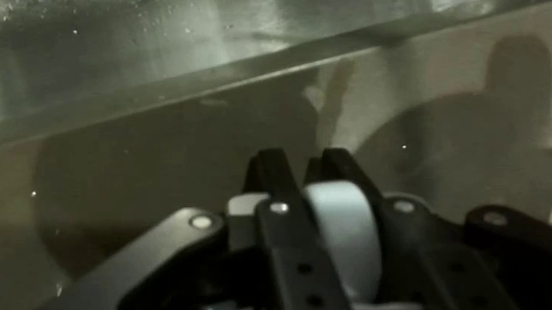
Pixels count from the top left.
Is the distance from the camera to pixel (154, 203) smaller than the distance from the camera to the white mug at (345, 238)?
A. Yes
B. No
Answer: B
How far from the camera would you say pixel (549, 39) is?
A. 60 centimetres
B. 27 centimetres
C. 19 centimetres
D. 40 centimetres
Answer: C
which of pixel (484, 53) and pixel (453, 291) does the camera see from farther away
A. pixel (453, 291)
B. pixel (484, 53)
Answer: B
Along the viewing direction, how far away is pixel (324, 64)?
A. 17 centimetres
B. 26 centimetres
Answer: A
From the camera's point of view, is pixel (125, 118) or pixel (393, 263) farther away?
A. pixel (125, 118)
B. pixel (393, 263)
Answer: A
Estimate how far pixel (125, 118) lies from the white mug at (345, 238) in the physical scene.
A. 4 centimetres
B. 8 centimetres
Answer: B
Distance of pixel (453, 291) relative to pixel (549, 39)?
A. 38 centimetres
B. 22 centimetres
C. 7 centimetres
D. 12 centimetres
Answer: D
